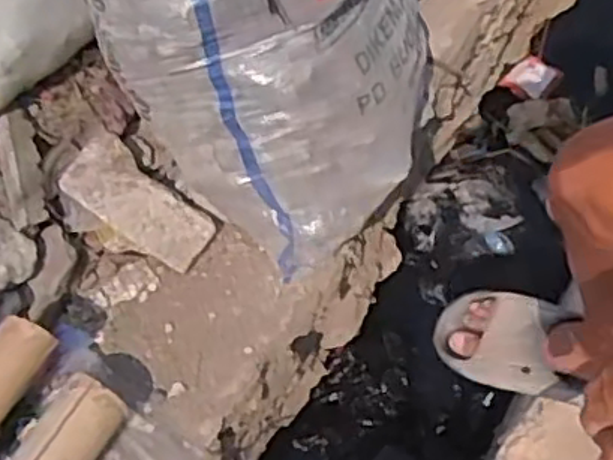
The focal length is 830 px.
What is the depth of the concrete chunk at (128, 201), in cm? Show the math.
Edges: (76, 153), (198, 257)
Actual span ≈ 20.4 cm
Apparent span = √((198 - 76)² + (257 - 153)²) = 160 px
Distance = focal length × actual span / apparent span = 830 × 20.4 / 160 = 105.8 cm
